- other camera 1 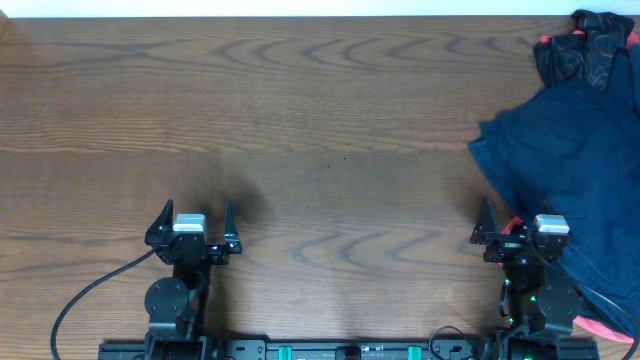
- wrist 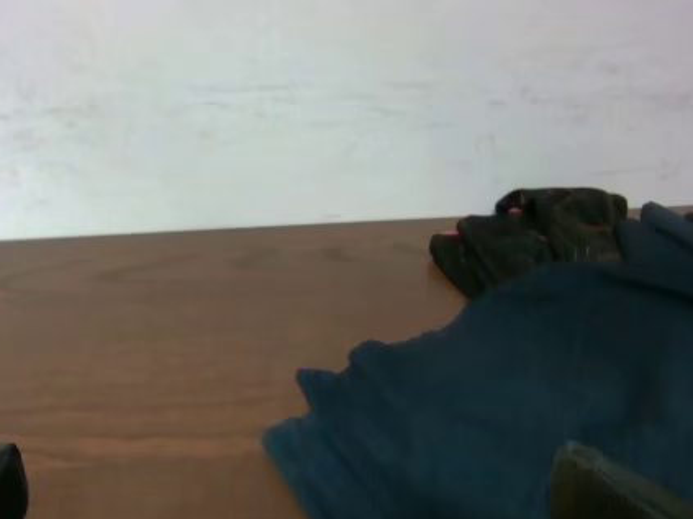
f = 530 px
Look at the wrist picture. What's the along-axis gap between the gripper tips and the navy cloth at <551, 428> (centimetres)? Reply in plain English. 17.5 cm.
